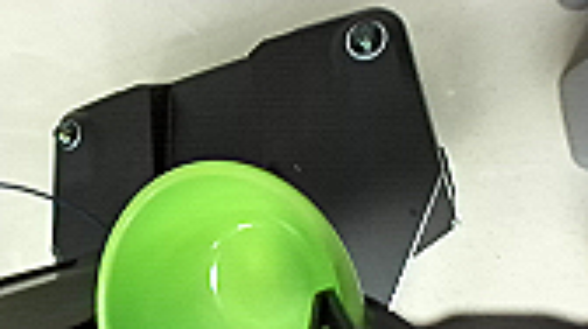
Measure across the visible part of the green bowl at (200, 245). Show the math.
Real span ≈ 10.9 cm
Edge pixels: (106, 245), (344, 245)
Span in the image = 344 - 106 = 238 px
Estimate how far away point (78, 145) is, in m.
0.58
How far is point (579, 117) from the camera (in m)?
0.53
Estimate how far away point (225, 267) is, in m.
0.17
